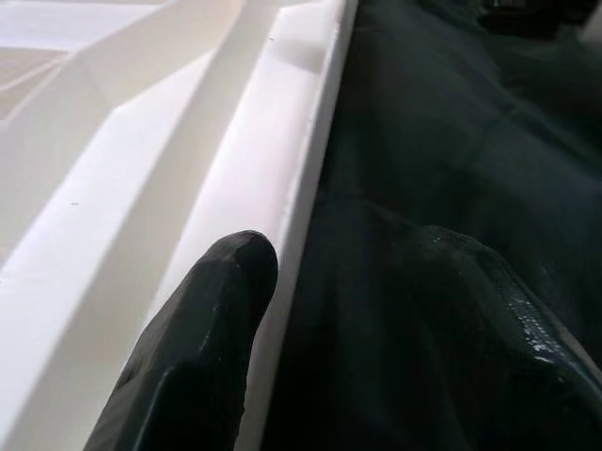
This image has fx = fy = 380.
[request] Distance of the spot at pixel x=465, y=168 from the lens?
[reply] About 6.5 inches from the camera.
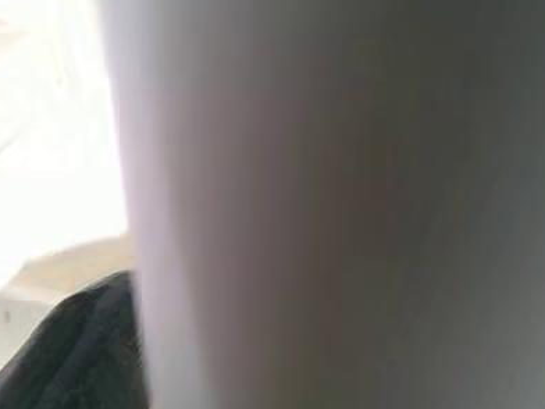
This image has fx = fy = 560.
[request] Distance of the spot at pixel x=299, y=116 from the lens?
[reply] About 2.0 inches from the camera.
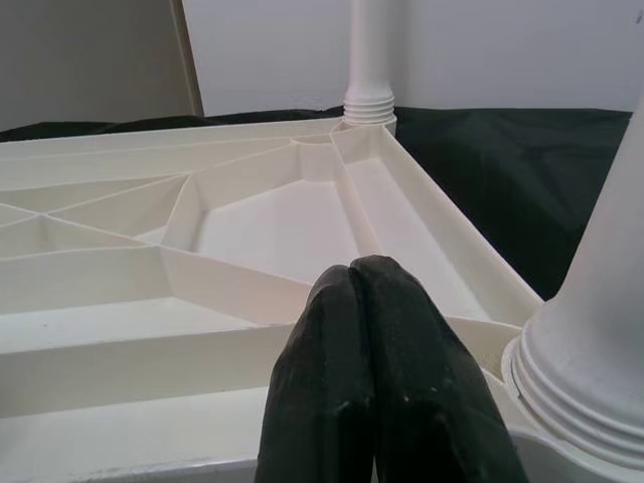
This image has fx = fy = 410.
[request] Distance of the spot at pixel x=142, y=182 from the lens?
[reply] About 12.3 inches from the camera.
